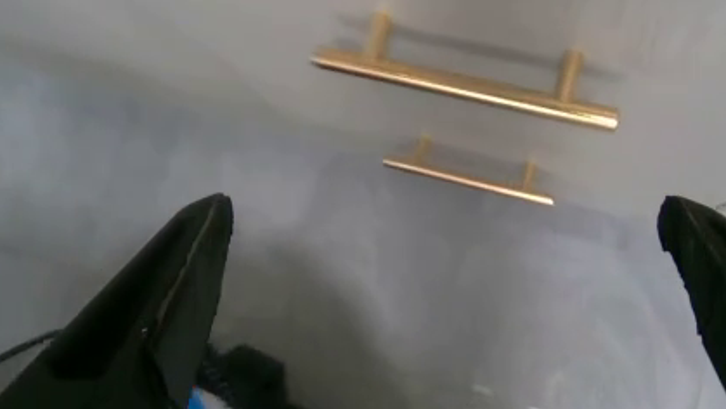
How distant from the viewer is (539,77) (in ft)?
1.037

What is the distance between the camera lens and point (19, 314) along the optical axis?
79.2 centimetres

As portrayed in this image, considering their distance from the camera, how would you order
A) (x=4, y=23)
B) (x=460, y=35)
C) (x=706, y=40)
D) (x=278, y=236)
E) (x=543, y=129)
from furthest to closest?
(x=278, y=236)
(x=4, y=23)
(x=543, y=129)
(x=460, y=35)
(x=706, y=40)

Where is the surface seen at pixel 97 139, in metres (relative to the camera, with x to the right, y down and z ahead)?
(-0.361, -0.088, 0.811)

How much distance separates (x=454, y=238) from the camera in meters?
0.686

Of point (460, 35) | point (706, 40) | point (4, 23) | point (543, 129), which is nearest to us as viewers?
point (706, 40)

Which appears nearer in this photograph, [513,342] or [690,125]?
[690,125]

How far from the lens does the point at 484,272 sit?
0.672 meters

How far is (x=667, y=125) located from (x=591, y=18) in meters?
0.125

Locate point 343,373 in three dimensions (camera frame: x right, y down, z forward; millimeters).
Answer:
(-23, 208, 697)

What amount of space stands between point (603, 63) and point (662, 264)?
451 millimetres

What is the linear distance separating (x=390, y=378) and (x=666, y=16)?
21.61 inches

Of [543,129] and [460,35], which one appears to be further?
[543,129]

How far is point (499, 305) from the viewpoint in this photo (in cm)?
66.2

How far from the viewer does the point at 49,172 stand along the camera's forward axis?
2.687 ft

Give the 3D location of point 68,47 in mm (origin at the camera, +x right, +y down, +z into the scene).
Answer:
(-288, -154, 588)

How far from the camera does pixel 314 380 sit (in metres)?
0.703

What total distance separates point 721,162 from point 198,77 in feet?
1.458

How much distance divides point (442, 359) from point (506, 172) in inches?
10.01

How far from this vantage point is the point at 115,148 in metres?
0.803

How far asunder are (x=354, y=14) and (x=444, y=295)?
0.433 metres

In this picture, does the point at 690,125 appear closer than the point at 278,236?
Yes

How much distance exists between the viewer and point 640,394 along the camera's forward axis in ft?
2.016
